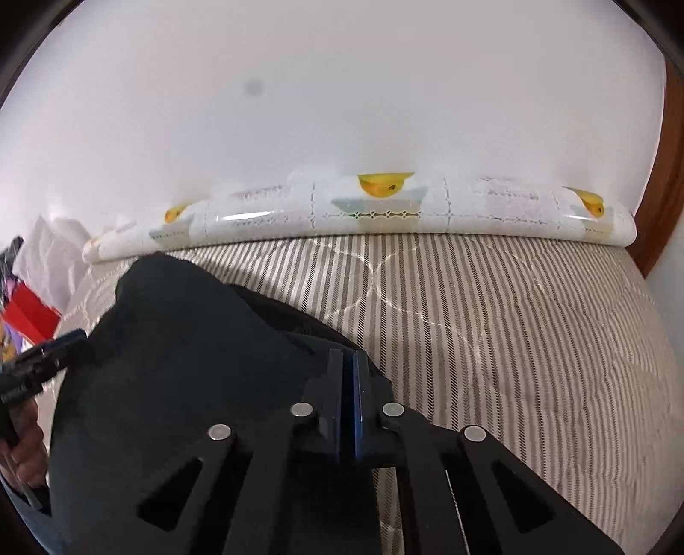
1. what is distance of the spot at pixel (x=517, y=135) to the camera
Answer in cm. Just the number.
18.8
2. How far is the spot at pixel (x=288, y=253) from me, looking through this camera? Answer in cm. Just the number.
25.2
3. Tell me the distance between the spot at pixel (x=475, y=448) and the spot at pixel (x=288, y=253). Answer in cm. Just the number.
22.7
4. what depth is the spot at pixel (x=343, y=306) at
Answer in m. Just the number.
0.205
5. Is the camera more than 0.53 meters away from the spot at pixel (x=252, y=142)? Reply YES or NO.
NO.
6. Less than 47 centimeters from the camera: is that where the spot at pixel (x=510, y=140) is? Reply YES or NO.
YES.
